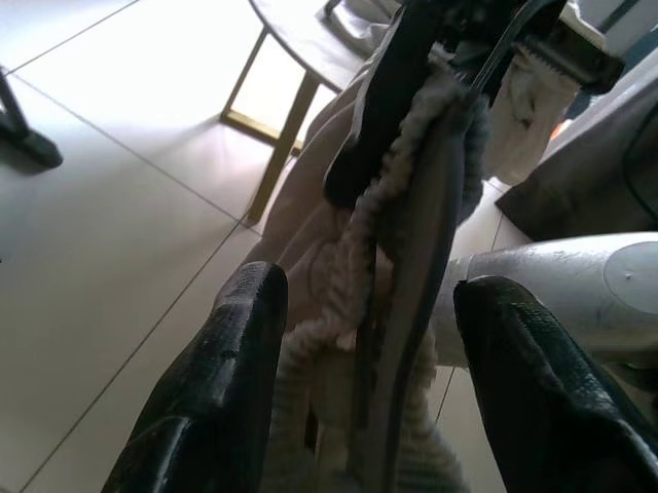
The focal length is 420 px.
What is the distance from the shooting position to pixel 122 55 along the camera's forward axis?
3.258ft

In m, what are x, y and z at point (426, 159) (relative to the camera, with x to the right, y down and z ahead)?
(0.023, -0.022, 0.107)

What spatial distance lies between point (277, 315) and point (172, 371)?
27mm

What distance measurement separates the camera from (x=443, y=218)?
94 millimetres

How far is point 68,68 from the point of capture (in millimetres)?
941

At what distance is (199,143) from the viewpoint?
37.70 inches

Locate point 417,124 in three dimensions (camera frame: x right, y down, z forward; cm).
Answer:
(2.2, -3.2, 11.1)

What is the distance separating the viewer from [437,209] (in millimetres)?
96

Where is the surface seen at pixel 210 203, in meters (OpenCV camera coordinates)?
(-0.269, -0.094, 0.913)

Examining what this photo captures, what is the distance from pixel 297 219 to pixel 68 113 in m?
0.95

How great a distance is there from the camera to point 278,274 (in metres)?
0.10

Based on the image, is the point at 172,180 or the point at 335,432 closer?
the point at 335,432

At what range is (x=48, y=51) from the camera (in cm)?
93.8

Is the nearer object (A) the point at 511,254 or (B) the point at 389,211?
(B) the point at 389,211

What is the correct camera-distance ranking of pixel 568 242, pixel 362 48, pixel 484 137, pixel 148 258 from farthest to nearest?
pixel 148 258
pixel 362 48
pixel 568 242
pixel 484 137

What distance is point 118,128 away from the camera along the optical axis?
918 mm

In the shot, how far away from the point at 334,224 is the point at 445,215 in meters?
0.07

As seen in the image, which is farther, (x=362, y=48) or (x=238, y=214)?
(x=238, y=214)

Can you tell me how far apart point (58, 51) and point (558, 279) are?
3.701ft

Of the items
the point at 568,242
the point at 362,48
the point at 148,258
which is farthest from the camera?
the point at 148,258

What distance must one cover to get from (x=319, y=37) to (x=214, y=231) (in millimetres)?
478

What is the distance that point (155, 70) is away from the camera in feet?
3.29
